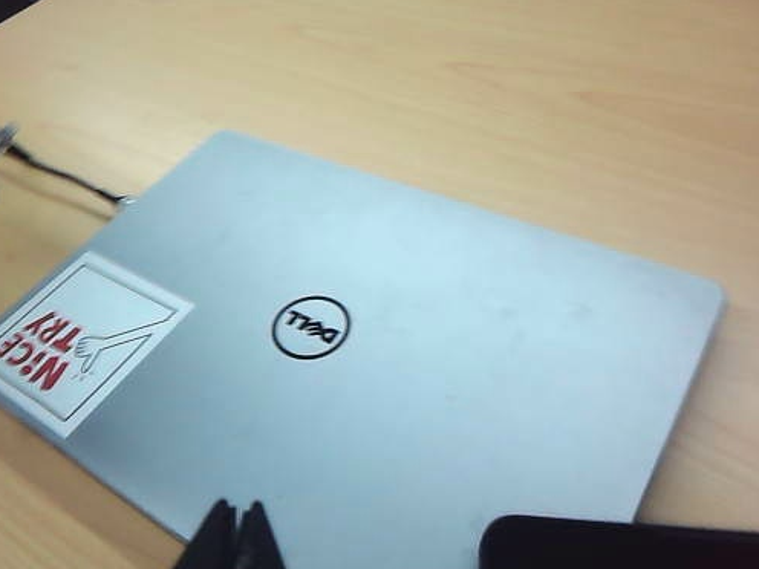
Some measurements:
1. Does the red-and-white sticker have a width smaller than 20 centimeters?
yes
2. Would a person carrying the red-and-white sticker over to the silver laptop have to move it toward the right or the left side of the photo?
right
